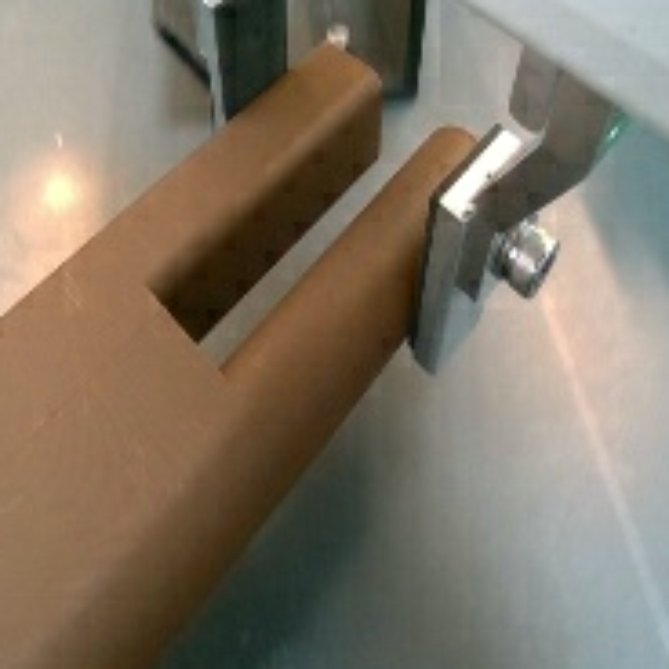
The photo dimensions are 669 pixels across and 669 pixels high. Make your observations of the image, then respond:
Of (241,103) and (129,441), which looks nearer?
(129,441)

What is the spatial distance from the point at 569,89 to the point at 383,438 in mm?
95

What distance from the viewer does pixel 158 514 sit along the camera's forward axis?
101mm

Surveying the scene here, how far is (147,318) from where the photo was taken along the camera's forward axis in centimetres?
12.1

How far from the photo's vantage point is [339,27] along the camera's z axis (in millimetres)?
263

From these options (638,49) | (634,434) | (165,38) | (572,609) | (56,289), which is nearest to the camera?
(638,49)

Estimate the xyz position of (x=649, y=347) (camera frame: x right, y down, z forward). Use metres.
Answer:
(0.102, 0.003, 0.188)

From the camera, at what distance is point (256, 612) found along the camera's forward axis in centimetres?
14.6

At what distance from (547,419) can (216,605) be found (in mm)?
105

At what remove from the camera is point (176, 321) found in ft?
0.438

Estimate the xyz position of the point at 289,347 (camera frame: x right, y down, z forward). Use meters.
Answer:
(-0.010, 0.002, 0.121)

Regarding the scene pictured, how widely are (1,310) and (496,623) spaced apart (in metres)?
0.175

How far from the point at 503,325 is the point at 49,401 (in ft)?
0.458

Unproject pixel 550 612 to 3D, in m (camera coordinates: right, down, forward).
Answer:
(0.056, 0.054, 0.147)

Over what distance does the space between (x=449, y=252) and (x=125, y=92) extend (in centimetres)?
19.2

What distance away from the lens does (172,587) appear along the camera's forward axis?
10.0 centimetres

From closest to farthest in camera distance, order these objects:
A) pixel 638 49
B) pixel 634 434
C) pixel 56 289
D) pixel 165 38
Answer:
pixel 638 49 < pixel 56 289 < pixel 634 434 < pixel 165 38

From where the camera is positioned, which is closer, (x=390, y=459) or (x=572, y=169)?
(x=572, y=169)

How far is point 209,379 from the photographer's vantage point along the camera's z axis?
4.50 inches

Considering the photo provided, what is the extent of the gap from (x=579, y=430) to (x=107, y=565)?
5.39 inches

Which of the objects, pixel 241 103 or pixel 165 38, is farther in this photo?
pixel 165 38

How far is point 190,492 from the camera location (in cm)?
10.4

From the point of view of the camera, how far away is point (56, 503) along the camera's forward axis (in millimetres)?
98
